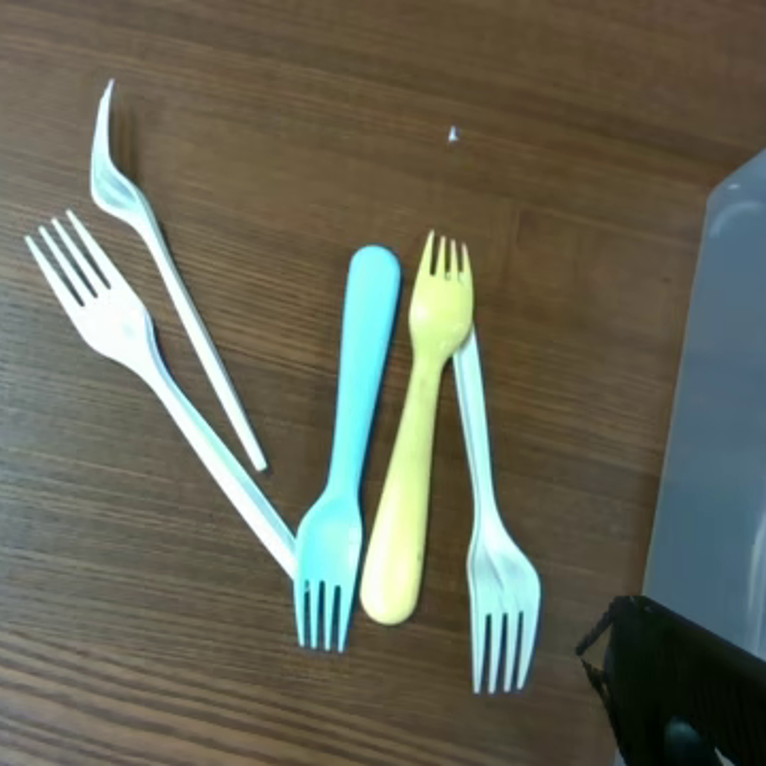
<question>Does the yellow fork located at column 443, row 288 appear on the left or right relative to the tool tip?
[A] left
[B] right</question>
<answer>B</answer>
<question>Lateral offset direction of the pale plastic utensil located at column 330, row 528 relative to the TCP: left or right?
[A] left
[B] right</question>
<answer>B</answer>
<question>How far is the white fork located at column 98, row 298 beyond where the jaws currently end, along the gripper axis?
[A] 52.4 cm
[B] 31.5 cm
[C] 18.9 cm
[D] 11.4 cm</question>
<answer>C</answer>
<question>Could you tell me how far to the left or right the white fork located at column 98, row 298 is from the fingers?
[A] right 7.2 cm
[B] left 7.2 cm</question>
<answer>B</answer>
